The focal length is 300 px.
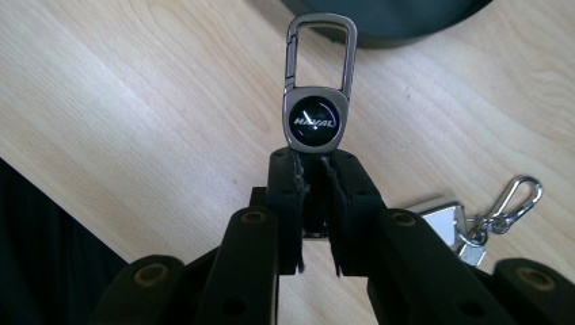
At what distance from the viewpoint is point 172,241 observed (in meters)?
0.202

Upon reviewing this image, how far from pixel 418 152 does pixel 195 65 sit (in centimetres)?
15.4

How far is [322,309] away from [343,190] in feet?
0.546

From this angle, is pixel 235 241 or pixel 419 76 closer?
pixel 235 241

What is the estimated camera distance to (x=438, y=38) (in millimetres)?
184

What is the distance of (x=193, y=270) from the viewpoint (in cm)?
6.4

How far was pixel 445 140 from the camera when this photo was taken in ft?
0.640

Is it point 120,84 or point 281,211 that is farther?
point 120,84

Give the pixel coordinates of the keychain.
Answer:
(316, 122)

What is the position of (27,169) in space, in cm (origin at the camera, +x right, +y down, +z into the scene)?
(-16.9, 0.5, 19.1)

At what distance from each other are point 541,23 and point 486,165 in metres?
0.094

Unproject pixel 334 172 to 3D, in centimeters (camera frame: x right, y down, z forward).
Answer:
(1.4, 0.3, 9.0)

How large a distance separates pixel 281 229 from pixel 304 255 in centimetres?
13.8

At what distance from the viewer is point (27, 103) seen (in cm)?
18.4

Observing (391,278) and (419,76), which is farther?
(419,76)

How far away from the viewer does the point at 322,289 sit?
21.1 cm

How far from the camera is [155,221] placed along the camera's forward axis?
199 millimetres

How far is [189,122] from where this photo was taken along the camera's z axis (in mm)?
189
